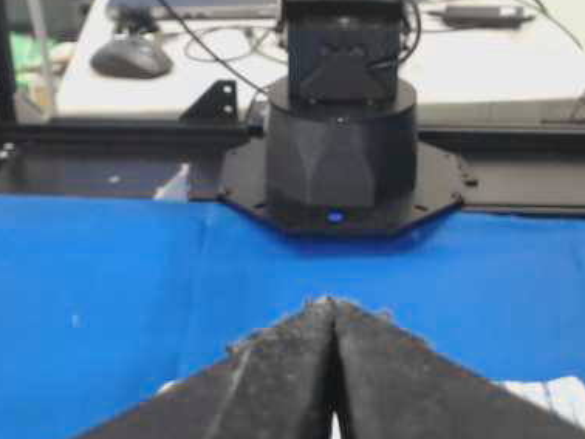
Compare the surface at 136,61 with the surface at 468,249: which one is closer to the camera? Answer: The surface at 468,249.
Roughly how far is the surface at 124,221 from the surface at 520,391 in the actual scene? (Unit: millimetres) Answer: About 719mm.
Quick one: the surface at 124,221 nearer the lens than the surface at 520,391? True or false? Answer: False.
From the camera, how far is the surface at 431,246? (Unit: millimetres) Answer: About 775mm.
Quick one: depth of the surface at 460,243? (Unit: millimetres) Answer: About 782mm.
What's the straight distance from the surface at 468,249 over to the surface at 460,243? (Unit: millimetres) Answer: About 10mm.
